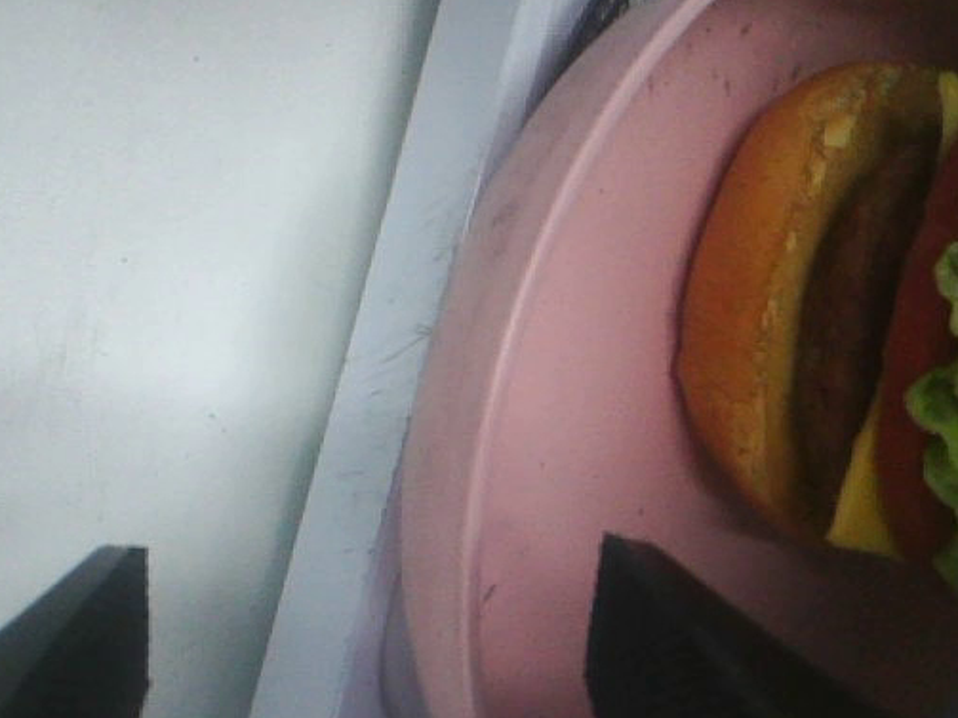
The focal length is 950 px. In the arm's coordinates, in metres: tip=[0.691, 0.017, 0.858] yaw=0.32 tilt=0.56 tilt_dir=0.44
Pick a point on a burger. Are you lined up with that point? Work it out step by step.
Burger: at (829, 307)
Spot straight below the gripper: (105, 385)
Error right in the image ≈ 0.132 m
Error up in the image ≈ 0.017 m
Image right, in the arm's axes = (cos(yaw), sin(yaw)) = (cos(0.32), sin(0.32)) = (0.949, 0.315)
Image up, in the arm's axes = (-sin(yaw), cos(yaw)) = (-0.315, 0.949)
Move = error right × image right + error up × image up = 0.132 × (0.949, 0.315) + 0.017 × (-0.315, 0.949) = (0.120, 0.058) m
New position = tip + move = (0.691, 0.017) + (0.120, 0.058) = (0.811, 0.075) m
Length of the move = √(0.120² + 0.058²) = 0.133 m
Lined up (within 0.02 m)? 0.133 ≥ 0.02, so no
